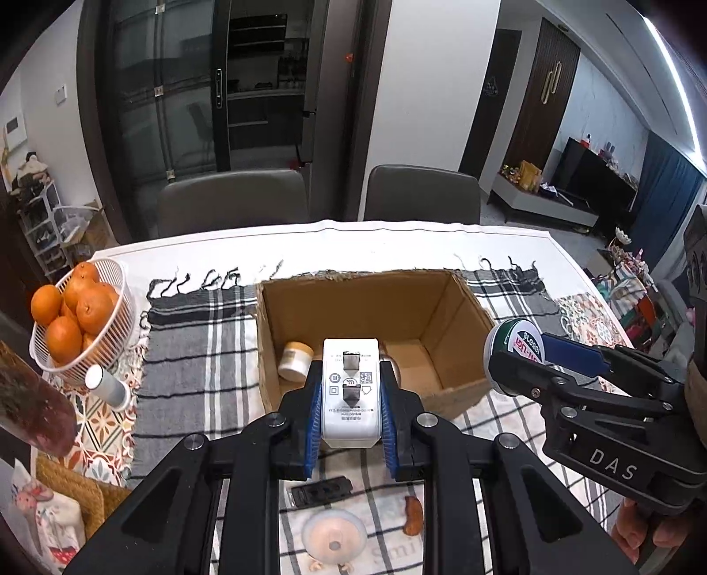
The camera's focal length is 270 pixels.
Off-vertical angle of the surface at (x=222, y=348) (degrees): 89 deg
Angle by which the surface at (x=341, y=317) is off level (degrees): 89 deg
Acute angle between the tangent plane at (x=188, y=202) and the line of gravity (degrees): 22 deg
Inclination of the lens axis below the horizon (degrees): 45 deg
